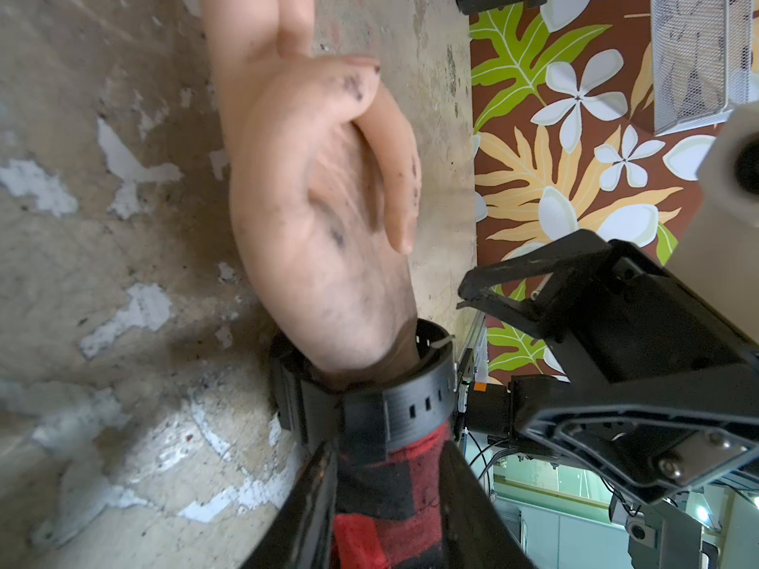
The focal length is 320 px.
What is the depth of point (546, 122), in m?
0.59
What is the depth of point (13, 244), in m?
0.07
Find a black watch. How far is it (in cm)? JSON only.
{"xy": [377, 417], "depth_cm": 10.1}
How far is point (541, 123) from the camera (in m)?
0.59
